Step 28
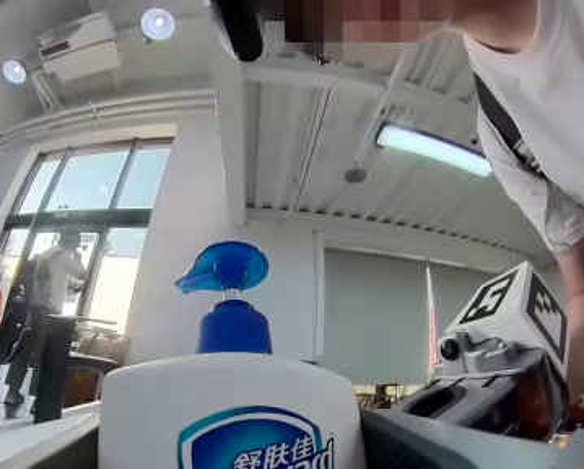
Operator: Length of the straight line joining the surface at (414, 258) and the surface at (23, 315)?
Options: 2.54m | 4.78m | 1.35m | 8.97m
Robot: 4.78m
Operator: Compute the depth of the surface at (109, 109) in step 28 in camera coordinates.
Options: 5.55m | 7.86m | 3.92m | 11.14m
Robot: 3.92m
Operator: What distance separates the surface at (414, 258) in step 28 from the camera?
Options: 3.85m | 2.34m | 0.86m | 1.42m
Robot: 3.85m
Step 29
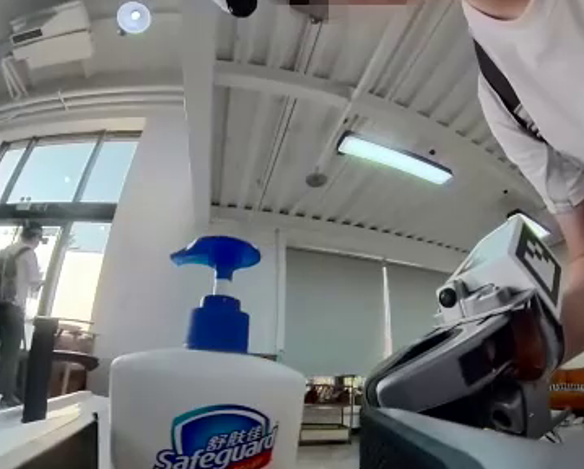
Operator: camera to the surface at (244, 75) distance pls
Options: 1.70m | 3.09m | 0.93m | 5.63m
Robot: 1.70m
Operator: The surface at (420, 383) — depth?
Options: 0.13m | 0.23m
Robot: 0.13m
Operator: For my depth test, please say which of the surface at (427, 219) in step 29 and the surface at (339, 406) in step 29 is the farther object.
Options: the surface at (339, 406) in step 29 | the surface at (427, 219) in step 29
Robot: the surface at (427, 219) in step 29
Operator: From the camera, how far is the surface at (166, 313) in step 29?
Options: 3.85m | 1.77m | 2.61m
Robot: 2.61m
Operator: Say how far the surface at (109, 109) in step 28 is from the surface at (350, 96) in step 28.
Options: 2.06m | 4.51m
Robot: 4.51m
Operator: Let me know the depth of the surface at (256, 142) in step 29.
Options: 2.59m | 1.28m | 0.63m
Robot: 2.59m
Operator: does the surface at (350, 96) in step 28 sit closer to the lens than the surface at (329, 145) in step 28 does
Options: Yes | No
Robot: Yes
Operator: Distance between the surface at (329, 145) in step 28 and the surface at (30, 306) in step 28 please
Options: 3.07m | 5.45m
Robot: 3.07m
